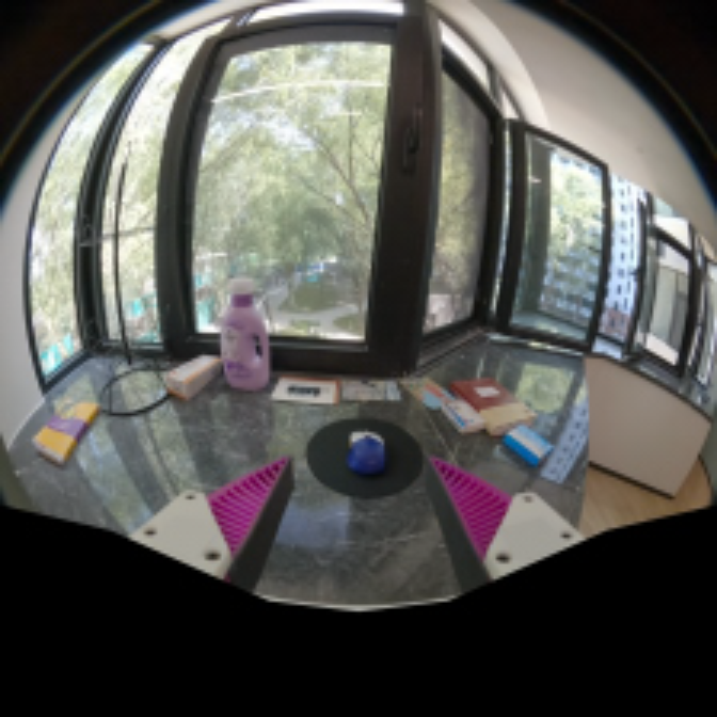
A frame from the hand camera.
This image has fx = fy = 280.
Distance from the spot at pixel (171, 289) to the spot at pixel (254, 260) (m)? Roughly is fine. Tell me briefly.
0.26 metres
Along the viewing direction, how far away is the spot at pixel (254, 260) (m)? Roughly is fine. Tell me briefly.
0.68 metres from the camera.
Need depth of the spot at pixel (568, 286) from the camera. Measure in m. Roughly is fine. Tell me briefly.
Estimated at 1.11 metres.
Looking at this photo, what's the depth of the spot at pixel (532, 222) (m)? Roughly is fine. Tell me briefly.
1.02 metres, roughly.
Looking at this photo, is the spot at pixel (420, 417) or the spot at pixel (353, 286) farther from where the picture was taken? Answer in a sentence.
The spot at pixel (353, 286) lies farther out.
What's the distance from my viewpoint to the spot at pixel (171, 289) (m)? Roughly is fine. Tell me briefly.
Depth: 0.65 metres.
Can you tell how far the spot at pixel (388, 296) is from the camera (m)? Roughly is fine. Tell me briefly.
0.68 metres.
